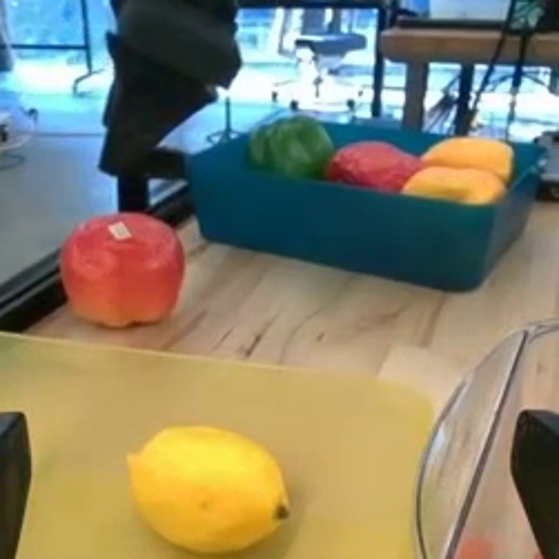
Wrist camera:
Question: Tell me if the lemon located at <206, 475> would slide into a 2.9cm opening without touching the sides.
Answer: nope

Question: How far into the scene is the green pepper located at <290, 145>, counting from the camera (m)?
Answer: 0.607m

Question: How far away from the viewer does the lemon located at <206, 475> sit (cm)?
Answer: 27.5cm

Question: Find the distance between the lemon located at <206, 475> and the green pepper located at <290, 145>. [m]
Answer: 0.397m

